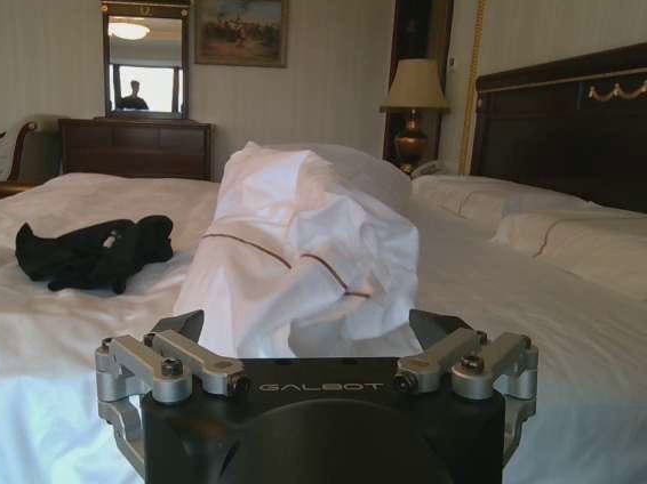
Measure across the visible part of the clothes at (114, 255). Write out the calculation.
True span ≈ 27.9 cm
Edge pixels: (18, 262), (173, 252)
Apparent span = √((173 − 18)² + (262 − 252)²) = 155 px
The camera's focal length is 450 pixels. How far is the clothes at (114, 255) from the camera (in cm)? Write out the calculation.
Distance = focal length × true span ÷ apparent span = 450 × 27.9 ÷ 155 = 81.0 cm
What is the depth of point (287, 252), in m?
0.550
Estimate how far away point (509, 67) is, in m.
2.232
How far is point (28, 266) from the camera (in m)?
0.791
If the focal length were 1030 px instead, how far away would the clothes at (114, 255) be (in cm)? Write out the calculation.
Distance = focal length × true span ÷ apparent span = 1030 × 27.9 ÷ 155 = 185.4 cm
